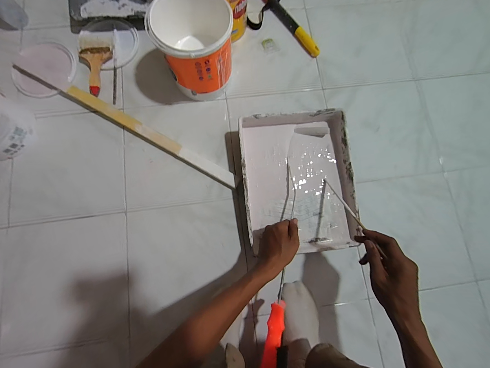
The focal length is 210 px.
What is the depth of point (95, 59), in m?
0.607
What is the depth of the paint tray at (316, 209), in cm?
54.4
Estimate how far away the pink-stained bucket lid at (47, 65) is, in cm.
62.3
